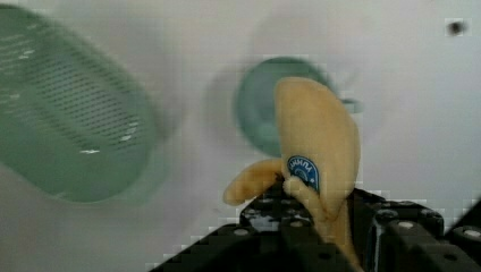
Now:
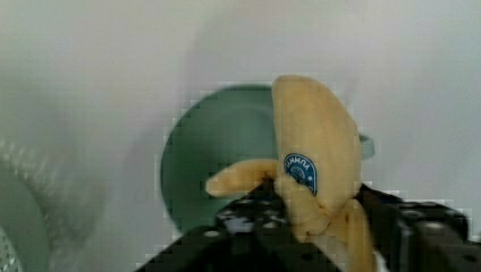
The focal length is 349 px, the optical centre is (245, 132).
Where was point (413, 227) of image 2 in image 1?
on the gripper
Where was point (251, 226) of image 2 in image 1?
on the gripper
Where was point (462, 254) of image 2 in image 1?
on the gripper
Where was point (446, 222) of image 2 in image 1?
on the gripper
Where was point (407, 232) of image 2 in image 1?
on the gripper
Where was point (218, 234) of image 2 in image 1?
on the gripper
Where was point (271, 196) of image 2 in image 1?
on the gripper
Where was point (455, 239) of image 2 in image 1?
on the gripper
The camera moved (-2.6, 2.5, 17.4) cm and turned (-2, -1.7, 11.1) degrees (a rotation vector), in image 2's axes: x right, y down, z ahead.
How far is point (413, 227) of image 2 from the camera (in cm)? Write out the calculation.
In image 1: it moves with the camera, so can't triangulate
Depth by eye ≈ 11.9 cm
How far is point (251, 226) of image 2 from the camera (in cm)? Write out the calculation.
In image 1: it moves with the camera, so can't triangulate
Depth by eye ≈ 11.3 cm
